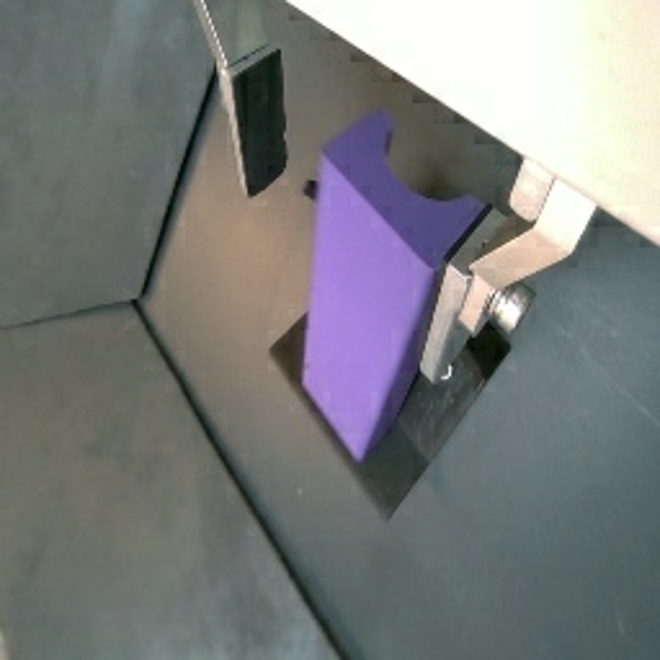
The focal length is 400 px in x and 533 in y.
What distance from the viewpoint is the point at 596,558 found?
224 mm

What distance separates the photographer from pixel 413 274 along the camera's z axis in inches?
5.65

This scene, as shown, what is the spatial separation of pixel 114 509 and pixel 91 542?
27mm

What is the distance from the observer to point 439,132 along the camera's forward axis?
0.250 meters

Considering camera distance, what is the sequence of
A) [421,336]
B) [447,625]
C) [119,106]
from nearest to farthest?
[421,336]
[447,625]
[119,106]

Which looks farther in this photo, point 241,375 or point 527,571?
point 241,375

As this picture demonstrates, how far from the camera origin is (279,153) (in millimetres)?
160

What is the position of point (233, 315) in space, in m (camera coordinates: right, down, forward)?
(-0.080, -0.009, 0.360)

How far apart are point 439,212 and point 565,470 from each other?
15.6 centimetres

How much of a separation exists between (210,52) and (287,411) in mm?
233

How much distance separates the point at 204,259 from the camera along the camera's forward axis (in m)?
0.374

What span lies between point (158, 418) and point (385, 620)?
9.65 inches

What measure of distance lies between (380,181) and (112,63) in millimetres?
295

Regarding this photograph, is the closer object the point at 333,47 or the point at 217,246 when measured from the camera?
the point at 333,47

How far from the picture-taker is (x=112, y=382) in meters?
0.403

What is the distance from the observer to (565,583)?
0.234m

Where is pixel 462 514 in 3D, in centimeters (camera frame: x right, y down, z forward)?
(9.2, 9.1, 26.3)

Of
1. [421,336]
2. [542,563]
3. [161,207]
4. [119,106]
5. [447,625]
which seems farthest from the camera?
[161,207]

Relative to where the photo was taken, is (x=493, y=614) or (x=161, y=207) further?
(x=161, y=207)

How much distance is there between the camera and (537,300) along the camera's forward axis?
9.01 inches

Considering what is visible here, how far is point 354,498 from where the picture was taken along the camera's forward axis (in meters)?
0.308

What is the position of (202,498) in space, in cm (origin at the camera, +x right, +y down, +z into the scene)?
(-10.8, 11.4, 36.1)

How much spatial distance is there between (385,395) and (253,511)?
0.214 meters
